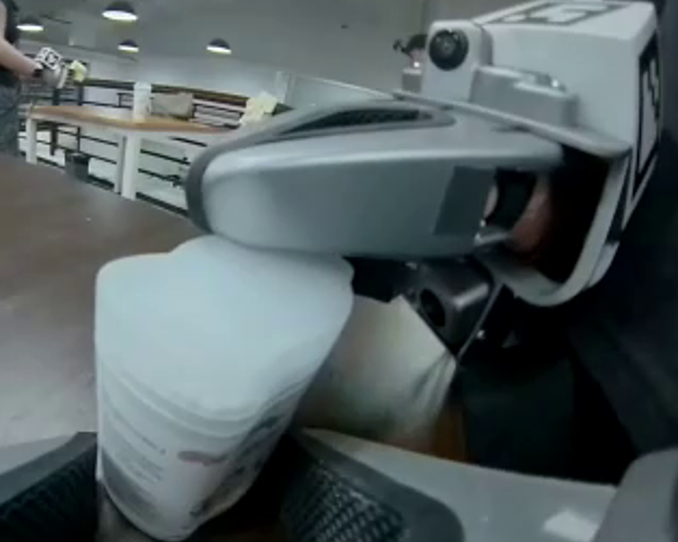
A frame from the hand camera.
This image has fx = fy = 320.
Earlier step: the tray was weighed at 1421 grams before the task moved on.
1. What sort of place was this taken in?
It was taken in a large indoor room with tables, dark railings and hanging ceiling lamps.
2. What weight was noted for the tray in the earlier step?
The tray was noted as weighing 1421 grams.
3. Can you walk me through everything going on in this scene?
A white container with a printed label sits close to the camera, between grey gripper parts with dark textured pads. A larger grey and white device with black-and-white marker patterns reaches in from the right. Behind them is a big room with a wooden-topped table, dark railings, hanging lamps and part of a person at the left edge.
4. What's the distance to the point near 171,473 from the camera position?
64 mm
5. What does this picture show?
It shows a close-up of grey gripper hardware around a white labelled container, with a spacious room in the background.
